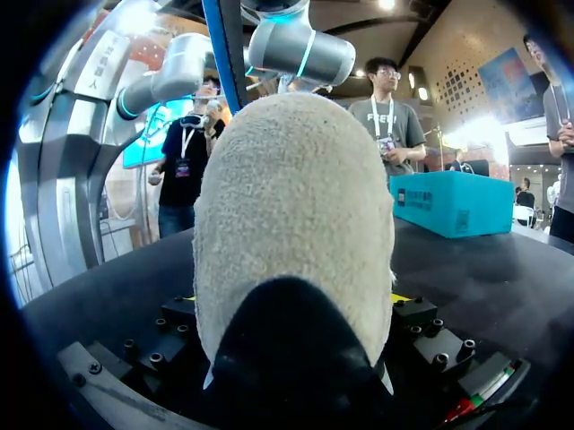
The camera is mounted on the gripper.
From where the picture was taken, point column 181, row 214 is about 972 millimeters away.
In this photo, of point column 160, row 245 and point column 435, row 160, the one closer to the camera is point column 160, row 245.
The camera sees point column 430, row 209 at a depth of 375 millimeters.
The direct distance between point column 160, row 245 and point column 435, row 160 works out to 6835 millimeters.
